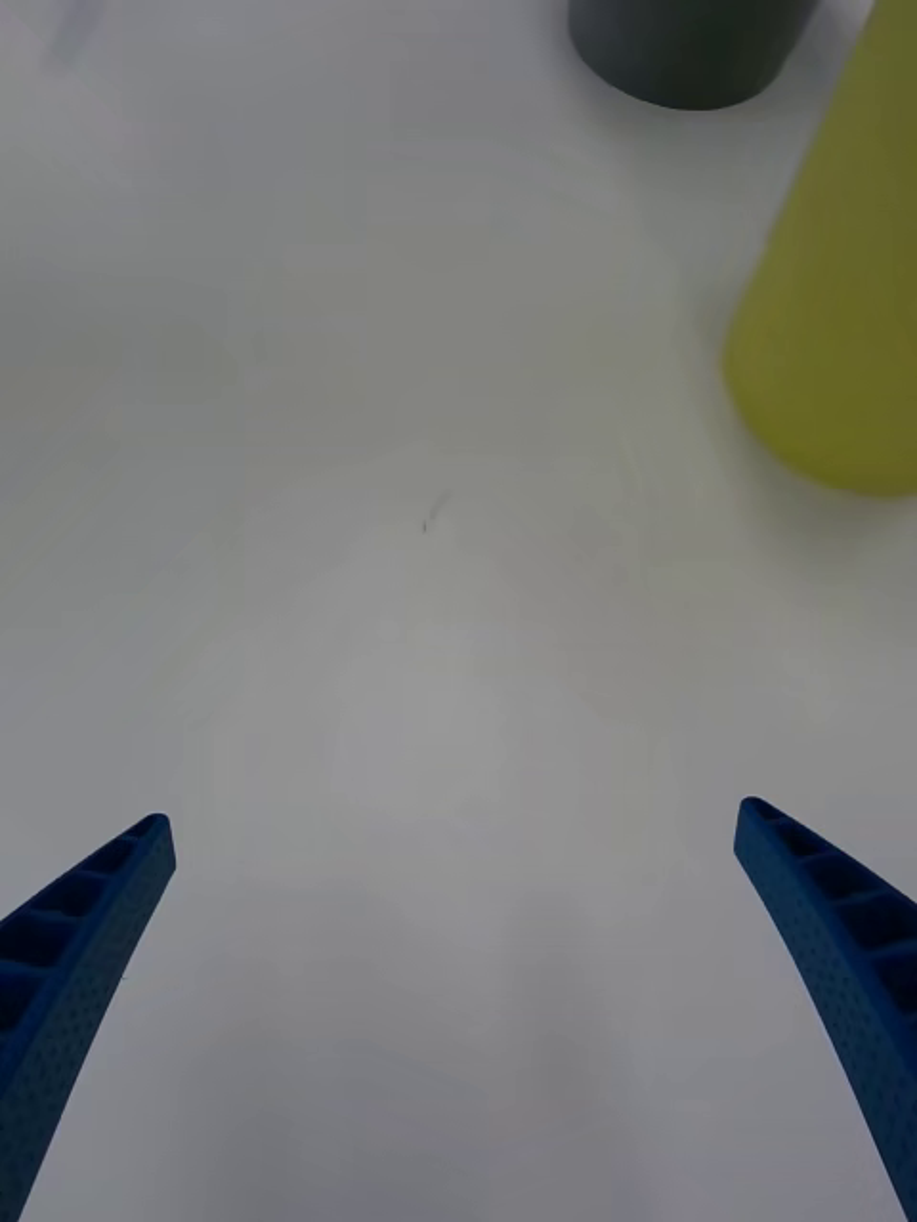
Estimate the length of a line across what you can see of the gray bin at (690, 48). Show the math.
True span ≈ 13.6 cm
Opposite edges: (579, 55), (789, 55)
Apparent span = 789 − 579 = 210 px
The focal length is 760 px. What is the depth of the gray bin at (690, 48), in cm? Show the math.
Depth = focal length × true span / apparent span = 760 × 13.6 / 210 = 49.2 cm
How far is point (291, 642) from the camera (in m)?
0.363
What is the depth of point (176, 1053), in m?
0.299
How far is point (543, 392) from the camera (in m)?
0.419
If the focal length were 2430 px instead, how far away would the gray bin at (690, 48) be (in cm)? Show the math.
Depth = focal length × true span / apparent span = 2430 × 13.6 / 210 = 157.4 cm
